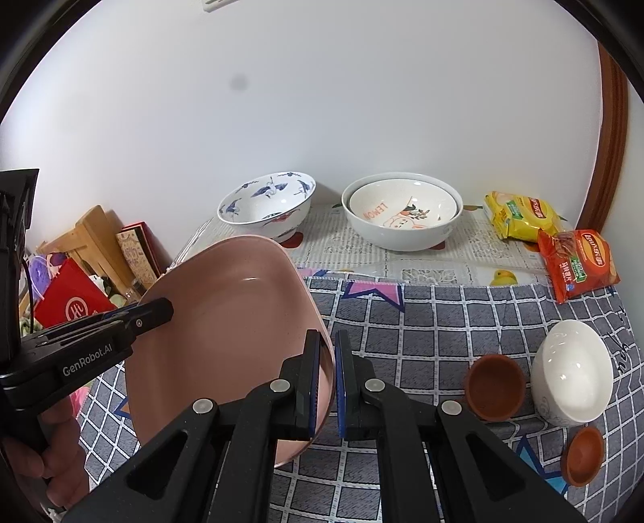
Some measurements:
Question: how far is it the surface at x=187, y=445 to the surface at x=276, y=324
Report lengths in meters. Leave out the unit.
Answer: 0.096

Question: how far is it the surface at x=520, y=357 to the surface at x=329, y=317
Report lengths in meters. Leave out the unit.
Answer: 0.247

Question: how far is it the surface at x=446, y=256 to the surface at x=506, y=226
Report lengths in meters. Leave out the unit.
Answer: 0.126

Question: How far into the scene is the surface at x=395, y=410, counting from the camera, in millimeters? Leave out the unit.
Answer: 62

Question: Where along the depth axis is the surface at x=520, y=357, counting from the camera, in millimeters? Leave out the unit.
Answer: 217

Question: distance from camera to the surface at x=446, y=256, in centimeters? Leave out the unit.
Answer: 35.5

